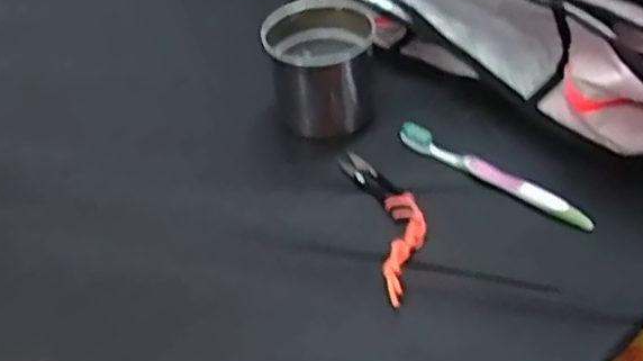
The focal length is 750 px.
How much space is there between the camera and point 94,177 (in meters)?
0.762

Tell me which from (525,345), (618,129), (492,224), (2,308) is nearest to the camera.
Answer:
(525,345)

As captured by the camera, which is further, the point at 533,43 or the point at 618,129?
the point at 533,43

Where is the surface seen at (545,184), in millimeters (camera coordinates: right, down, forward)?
(187, 4, 624)

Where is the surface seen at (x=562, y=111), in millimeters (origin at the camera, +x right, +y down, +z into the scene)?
(206, -59, 641)

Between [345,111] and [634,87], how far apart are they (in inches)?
9.98

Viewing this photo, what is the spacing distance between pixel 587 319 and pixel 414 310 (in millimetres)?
119

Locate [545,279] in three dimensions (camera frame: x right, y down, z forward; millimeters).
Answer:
(194, 86, 647)

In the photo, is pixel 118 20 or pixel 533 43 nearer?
pixel 533 43

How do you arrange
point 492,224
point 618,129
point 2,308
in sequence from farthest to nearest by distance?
point 2,308, point 492,224, point 618,129

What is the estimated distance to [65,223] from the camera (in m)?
0.757

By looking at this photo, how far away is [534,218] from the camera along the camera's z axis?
626 millimetres

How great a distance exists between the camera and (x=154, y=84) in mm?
754

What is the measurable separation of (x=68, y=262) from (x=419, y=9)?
43.8 centimetres

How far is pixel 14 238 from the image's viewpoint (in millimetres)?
748

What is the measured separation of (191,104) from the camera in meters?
0.752

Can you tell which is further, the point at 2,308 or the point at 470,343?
the point at 2,308

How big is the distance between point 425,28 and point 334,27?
110mm

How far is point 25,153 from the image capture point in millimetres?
756

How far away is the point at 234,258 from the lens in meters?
0.668

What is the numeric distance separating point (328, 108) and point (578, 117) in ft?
0.725

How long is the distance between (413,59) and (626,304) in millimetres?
331

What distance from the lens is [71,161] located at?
0.761m
